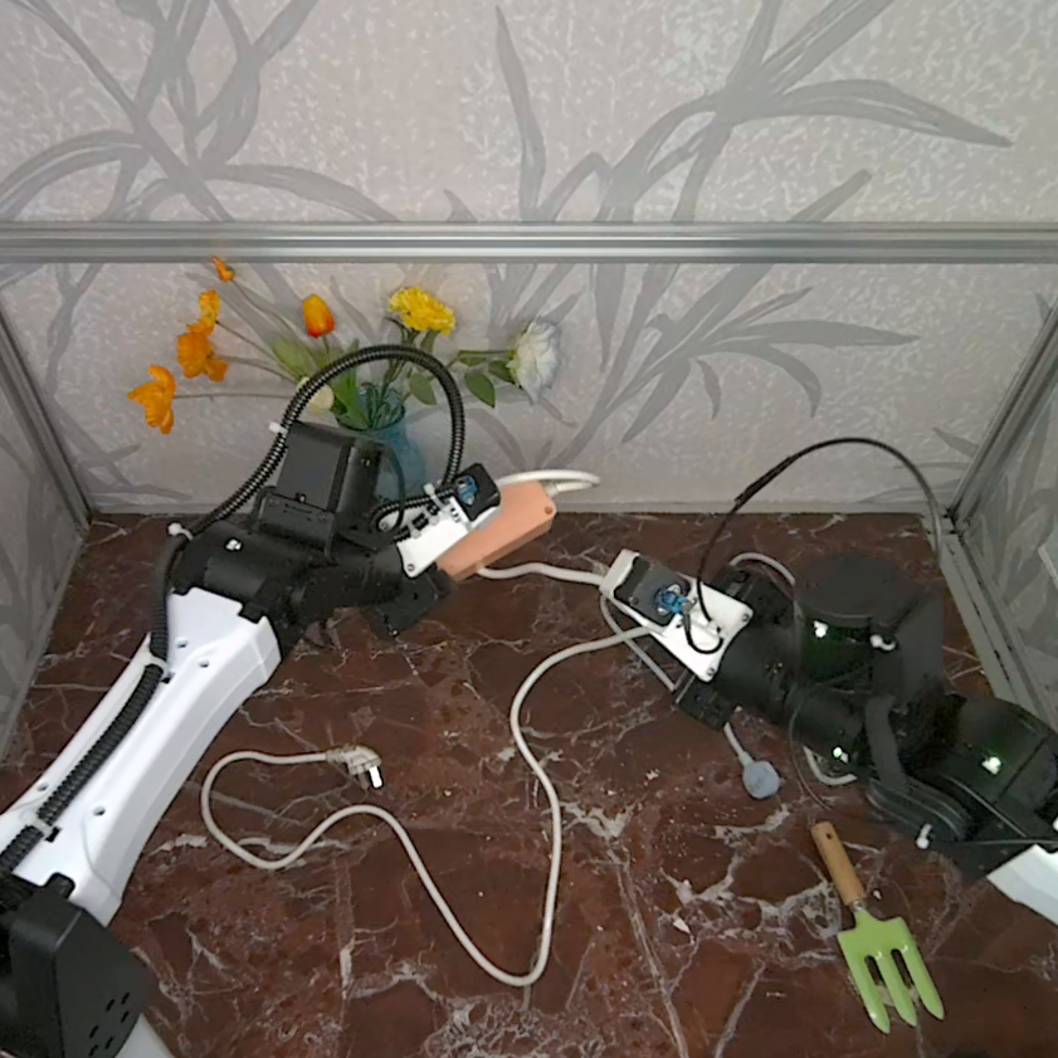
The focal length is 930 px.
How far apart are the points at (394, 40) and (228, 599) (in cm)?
59.0
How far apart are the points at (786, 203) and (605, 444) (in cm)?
35.7
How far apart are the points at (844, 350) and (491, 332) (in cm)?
41.9
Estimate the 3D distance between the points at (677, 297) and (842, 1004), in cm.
73.9
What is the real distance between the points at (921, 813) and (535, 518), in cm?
40.0
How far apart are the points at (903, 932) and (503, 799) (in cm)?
40.0
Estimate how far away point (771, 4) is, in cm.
81.6
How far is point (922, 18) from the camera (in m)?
0.825
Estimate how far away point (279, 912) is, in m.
0.889
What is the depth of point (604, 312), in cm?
105.3
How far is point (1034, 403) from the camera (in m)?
1.099
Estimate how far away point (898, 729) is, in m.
0.477
